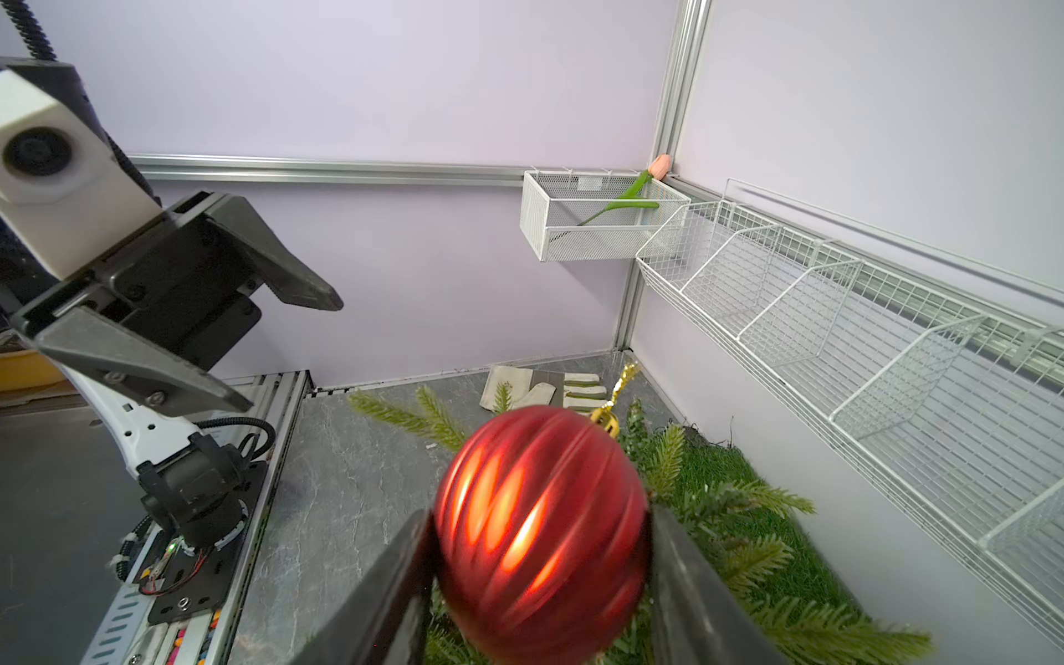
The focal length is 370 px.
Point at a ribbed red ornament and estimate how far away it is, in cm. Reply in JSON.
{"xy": [541, 500], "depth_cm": 7.7}
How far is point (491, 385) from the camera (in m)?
0.78
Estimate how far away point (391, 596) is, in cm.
6.3
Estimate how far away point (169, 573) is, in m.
0.45
